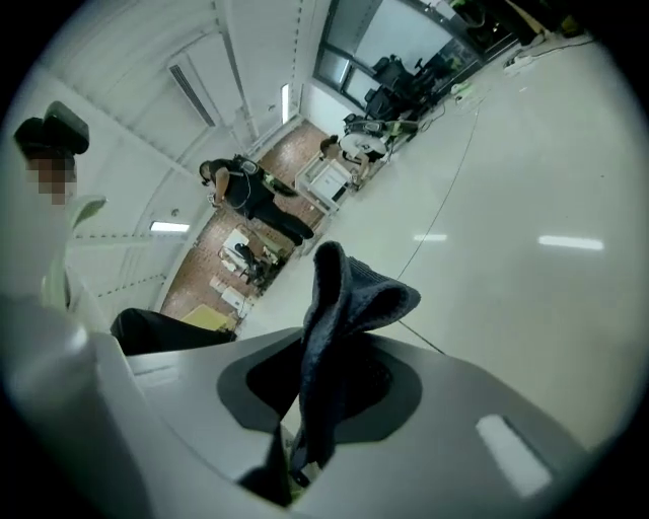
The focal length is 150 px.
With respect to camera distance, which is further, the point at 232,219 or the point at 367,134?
the point at 232,219

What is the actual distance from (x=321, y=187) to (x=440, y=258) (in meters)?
3.838

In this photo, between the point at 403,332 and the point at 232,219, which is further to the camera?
the point at 232,219

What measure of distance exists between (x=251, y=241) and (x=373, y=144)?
325.7 centimetres

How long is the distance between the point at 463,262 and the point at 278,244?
377.0cm

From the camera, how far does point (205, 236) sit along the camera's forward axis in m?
3.308

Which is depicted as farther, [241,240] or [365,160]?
[241,240]

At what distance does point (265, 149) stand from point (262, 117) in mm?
987

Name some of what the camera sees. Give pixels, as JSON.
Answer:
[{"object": "cloth", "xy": [341, 314]}]

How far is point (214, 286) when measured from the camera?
3.391 metres

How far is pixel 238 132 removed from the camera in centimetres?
268.6

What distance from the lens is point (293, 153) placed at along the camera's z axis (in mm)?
3928

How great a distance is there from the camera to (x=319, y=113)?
3.243 metres

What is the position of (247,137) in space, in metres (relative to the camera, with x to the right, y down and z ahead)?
(-1.957, -2.972, 3.090)

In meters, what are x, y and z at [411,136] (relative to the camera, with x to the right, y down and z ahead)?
(0.858, -1.179, 1.187)

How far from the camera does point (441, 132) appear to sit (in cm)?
58.8

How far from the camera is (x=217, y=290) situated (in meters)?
3.418

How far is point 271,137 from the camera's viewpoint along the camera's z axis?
11.961ft
